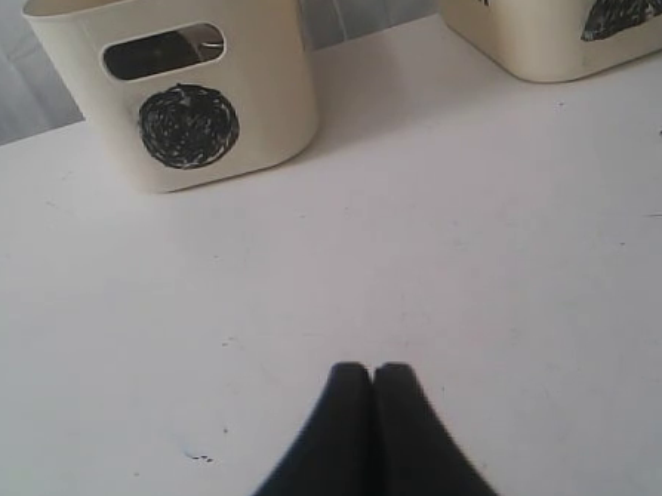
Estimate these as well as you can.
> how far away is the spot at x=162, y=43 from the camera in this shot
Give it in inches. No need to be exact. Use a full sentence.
In this image, the depth of the spot at x=162, y=43 is roughly 18 in.
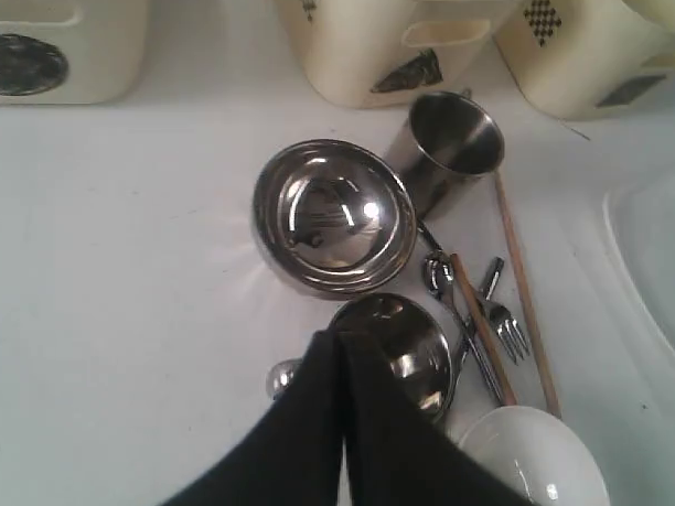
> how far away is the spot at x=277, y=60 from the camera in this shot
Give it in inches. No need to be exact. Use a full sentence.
In this image, the depth of the spot at x=277, y=60 is roughly 21 in.
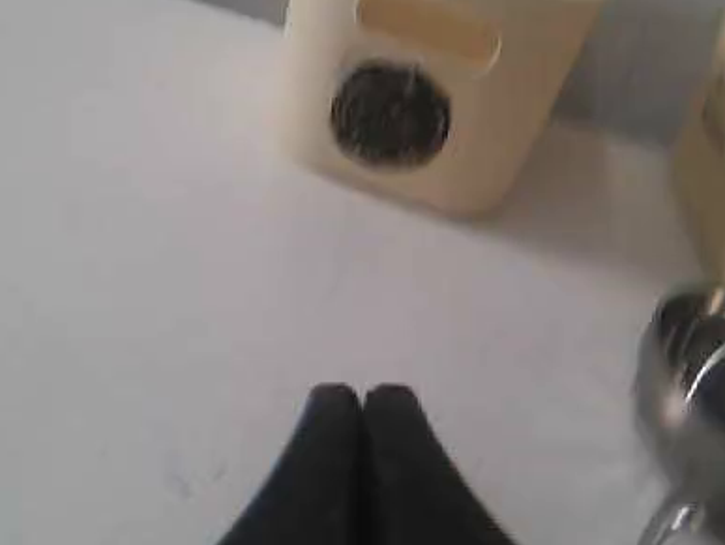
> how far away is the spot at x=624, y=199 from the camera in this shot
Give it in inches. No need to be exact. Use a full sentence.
In this image, the depth of the spot at x=624, y=199 is roughly 25 in.
